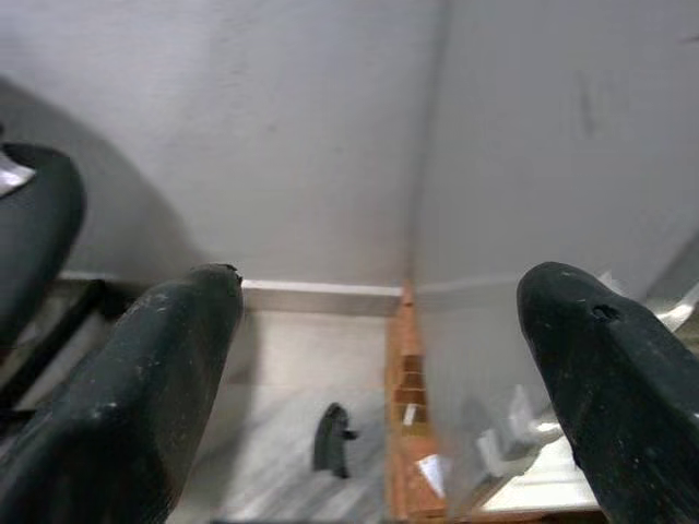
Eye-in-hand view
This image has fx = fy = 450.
**please estimate depth for the spot at (617,340)
A: 8.9 in
B: 2.6 in
C: 5.9 in
D: 3.9 in**
B

**What's the range from the camera to the spot at (95,333)?
A: 3.8 in
B: 34.9 in
C: 16.7 in
D: 8.0 in**
B

**Checking: how far is the spot at (647,451) from my camera right now?
A: 1.1 in
B: 2.4 in**
B

**How far is the spot at (221,449) from me, looking through this camera?
A: 64.1 in
B: 30.4 in**
B

**Now find how far the spot at (95,333) is from the spot at (221,449).
A: 2.6 in
B: 4.6 in
C: 8.1 in
D: 14.3 in**
D

**Check which of the spot at (339,44) and the spot at (329,451) is farther from the camera.
A: the spot at (339,44)
B: the spot at (329,451)**
B

